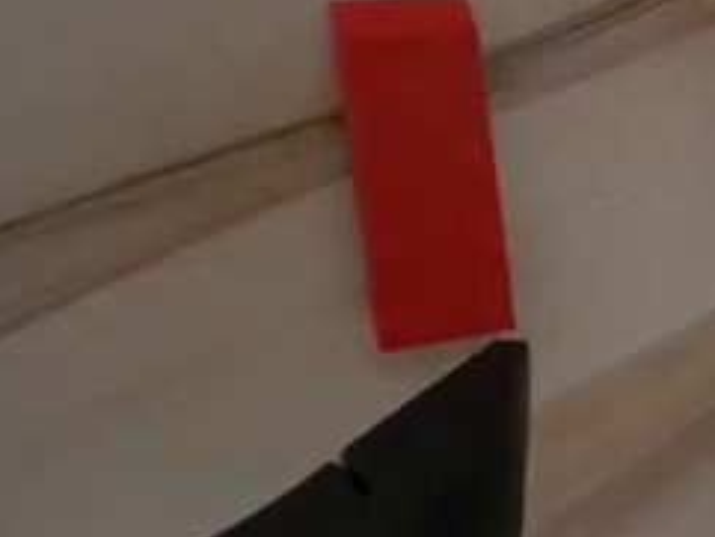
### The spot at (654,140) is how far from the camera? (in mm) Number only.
147

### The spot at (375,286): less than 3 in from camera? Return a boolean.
false

